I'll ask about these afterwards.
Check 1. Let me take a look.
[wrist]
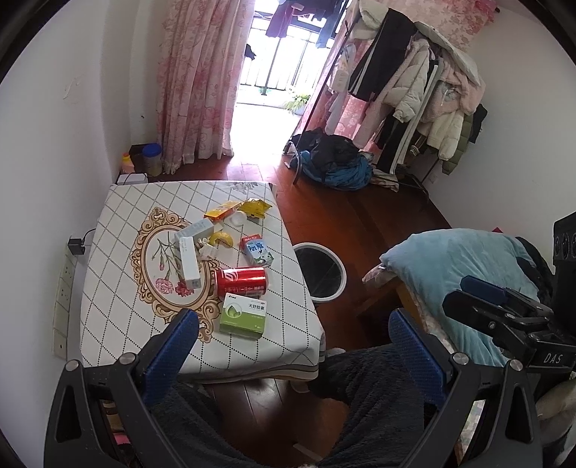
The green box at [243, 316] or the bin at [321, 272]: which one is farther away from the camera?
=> the bin
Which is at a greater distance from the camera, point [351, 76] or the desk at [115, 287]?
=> point [351, 76]
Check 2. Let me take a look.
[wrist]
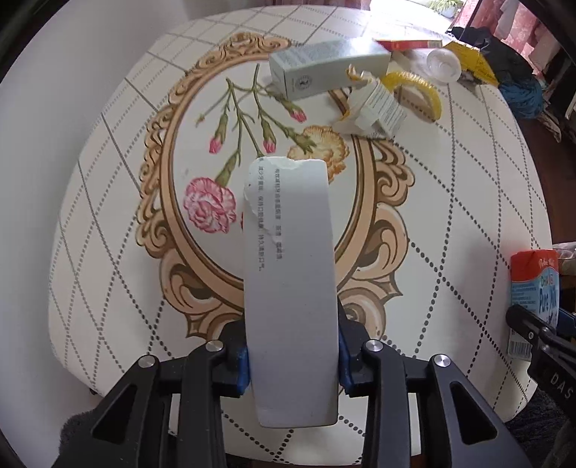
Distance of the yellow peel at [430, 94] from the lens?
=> approx. 5.9 inches
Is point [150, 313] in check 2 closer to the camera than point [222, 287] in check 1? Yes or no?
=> yes
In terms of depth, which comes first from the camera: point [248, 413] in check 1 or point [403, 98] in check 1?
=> point [248, 413] in check 1
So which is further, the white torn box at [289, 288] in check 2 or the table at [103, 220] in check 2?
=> the table
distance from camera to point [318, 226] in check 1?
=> approx. 54.4 inches
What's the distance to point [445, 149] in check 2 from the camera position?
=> approx. 5.9 inches
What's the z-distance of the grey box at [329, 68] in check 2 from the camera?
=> approx. 5.9 inches
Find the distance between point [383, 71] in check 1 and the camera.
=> approx. 42.7 inches
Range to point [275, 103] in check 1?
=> approx. 103.3 inches
